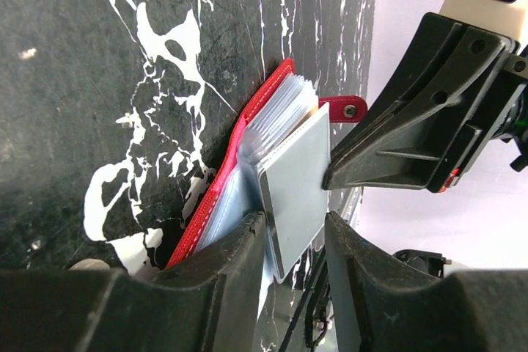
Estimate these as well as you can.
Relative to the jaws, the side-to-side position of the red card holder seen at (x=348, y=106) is 4 centimetres right.
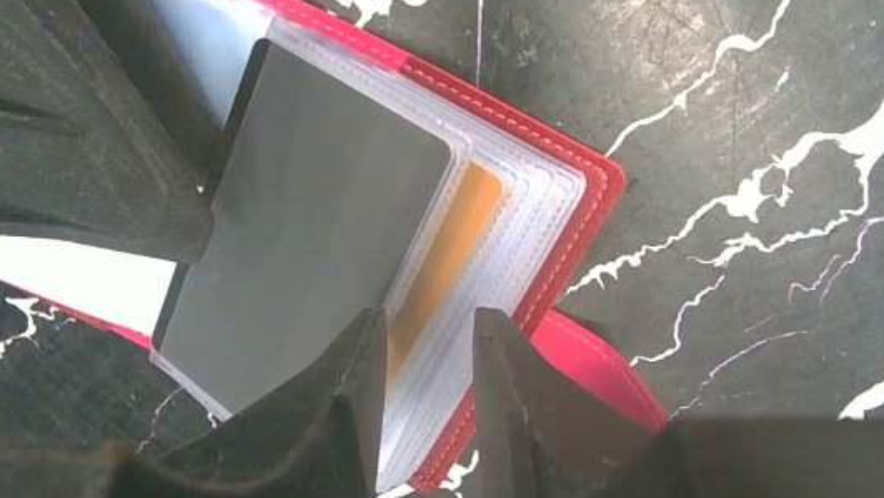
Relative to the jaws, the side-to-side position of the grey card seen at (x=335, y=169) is 2 centimetres left.
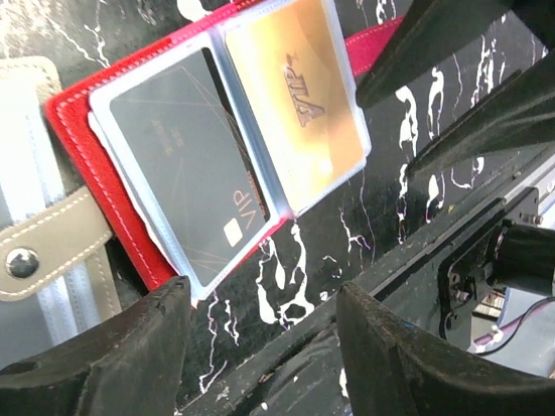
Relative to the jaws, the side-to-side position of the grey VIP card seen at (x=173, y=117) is 3 centimetres left.
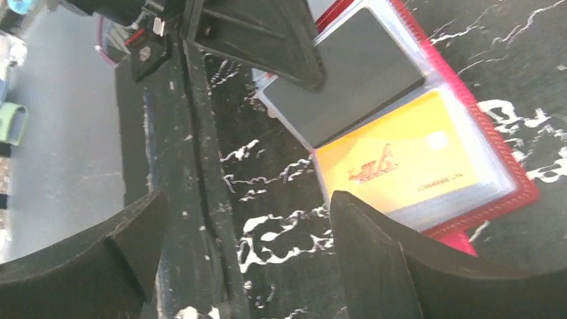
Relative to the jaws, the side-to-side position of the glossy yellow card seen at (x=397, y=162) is 8 centimetres right.
